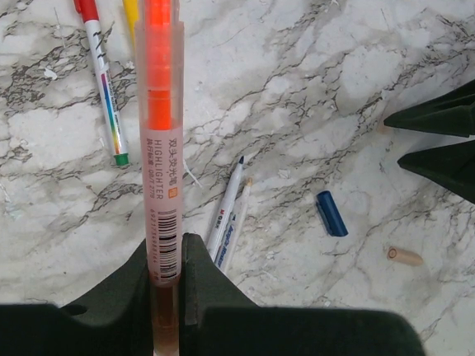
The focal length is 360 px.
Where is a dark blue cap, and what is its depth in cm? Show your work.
Position in the image: (333, 221)
Edge pixels: (320, 193), (339, 237)
Apparent span = sqrt((339 - 320)^2 + (237 - 193)^2) = 48 px
Real span: about 4.1 cm
Distance from the camera = focal length * real span / apparent span = 360 * 4.1 / 48 = 30.7 cm
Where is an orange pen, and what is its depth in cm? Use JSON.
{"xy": [158, 25], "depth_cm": 6.8}
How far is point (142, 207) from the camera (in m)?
0.267
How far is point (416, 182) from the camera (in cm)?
33.3
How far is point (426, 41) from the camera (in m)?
0.327
